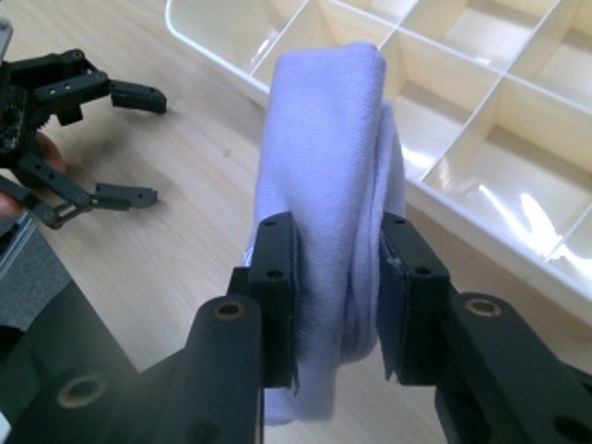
Check which of the spot at column 528, row 211 and the spot at column 26, row 74 is farther from the camera.
A: the spot at column 26, row 74
B: the spot at column 528, row 211
A
distance camera the spot at column 320, row 137
A: 9.5 centimetres
B: 17.6 centimetres
A
Is the spot at column 476, row 328 farther from the camera than the spot at column 185, row 209, or is it the other way around?
A: the spot at column 185, row 209
B: the spot at column 476, row 328
A
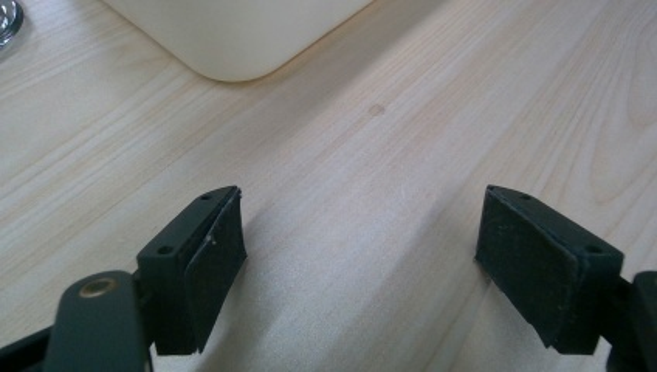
Check which of the spot at column 399, row 39 and the spot at column 130, row 254 is farther from the camera.
A: the spot at column 130, row 254
B: the spot at column 399, row 39
B
distance camera the spot at column 82, row 117
A: 13.0 centimetres
B: 6.5 centimetres
A
Is the spot at column 267, row 358 farther from the camera than the spot at column 591, row 47, or is it the other way around?
A: the spot at column 267, row 358
B: the spot at column 591, row 47
B
